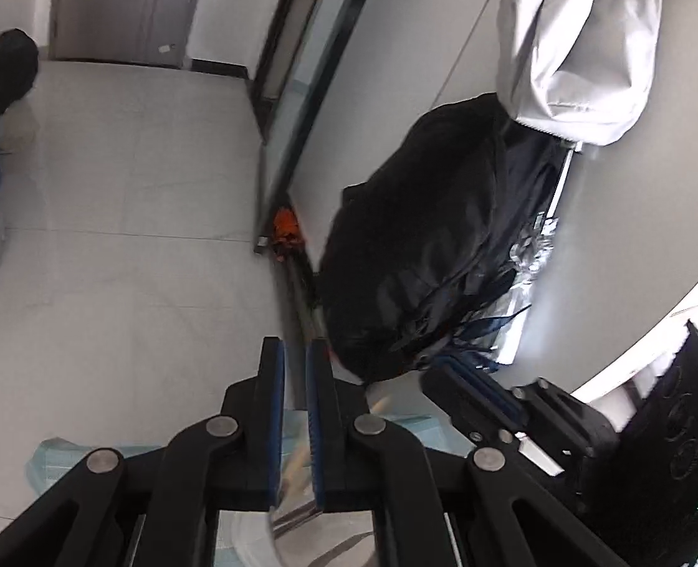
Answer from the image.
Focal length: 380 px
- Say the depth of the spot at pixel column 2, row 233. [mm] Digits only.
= 695
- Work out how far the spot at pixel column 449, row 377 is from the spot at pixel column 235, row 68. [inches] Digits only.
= 90.2
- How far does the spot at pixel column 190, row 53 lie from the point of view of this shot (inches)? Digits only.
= 70.2
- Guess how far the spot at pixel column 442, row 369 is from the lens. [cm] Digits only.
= 16.7
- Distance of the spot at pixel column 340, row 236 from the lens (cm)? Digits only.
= 66.9
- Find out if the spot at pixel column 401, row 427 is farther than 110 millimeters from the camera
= No
